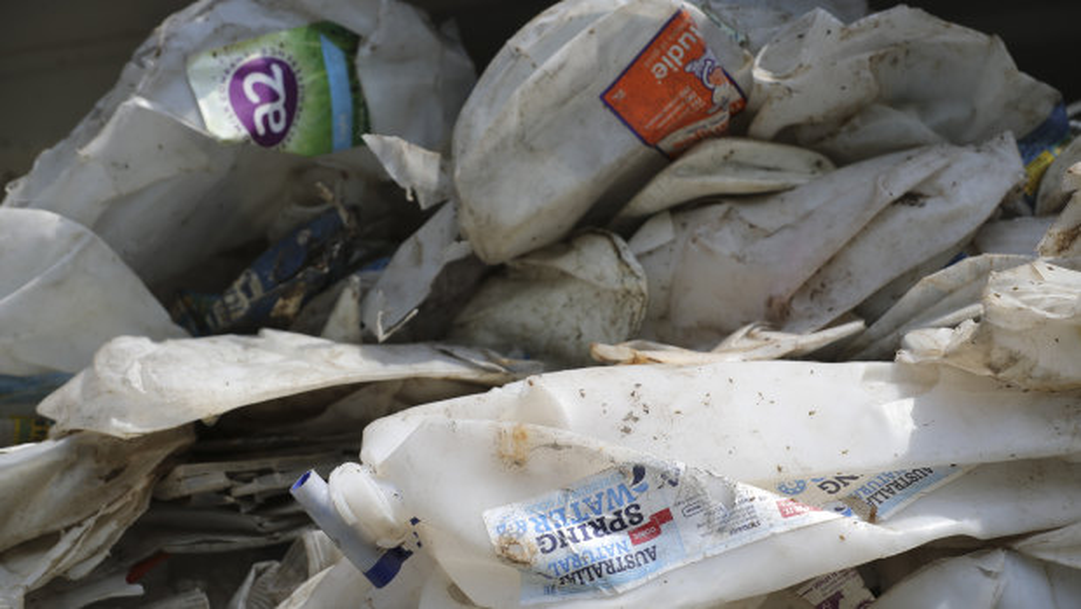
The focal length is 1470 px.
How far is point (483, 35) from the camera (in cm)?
94.6
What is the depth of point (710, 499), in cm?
58.3
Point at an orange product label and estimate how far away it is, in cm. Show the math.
Location: (675, 89)
Opposite edges: (649, 145), (700, 32)
Size in pixels = √((700 − 649)² + (145 − 32)²) = 124 px
Actual size ≈ 6.1 cm
Distance = focal length × actual size ÷ size in pixels = 1470 × 6.1 ÷ 124 = 72.3 cm
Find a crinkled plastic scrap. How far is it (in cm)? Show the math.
Location: (237, 376)
Opposite edges: (39, 407), (534, 365)
Size in pixels = √((534 − 39)² + (407 − 365)²) = 497 px
Actual size ≈ 23.2 cm
Distance = focal length × actual size ÷ size in pixels = 1470 × 23.2 ÷ 497 = 68.6 cm
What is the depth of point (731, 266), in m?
0.724
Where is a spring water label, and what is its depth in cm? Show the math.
Location: (633, 529)
Opposite edges: (497, 550), (836, 515)
Size in pixels = √((836 − 497)² + (550 − 515)²) = 341 px
Actual size ≈ 13.5 cm
Distance = focal length × actual size ÷ size in pixels = 1470 × 13.5 ÷ 341 = 58.2 cm
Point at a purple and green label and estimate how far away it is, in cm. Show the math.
Location: (285, 89)
Opposite edges: (190, 84), (363, 95)
Size in pixels = √((363 − 190)² + (95 − 84)²) = 173 px
Actual size ≈ 9.1 cm
Distance = focal length × actual size ÷ size in pixels = 1470 × 9.1 ÷ 173 = 77.3 cm
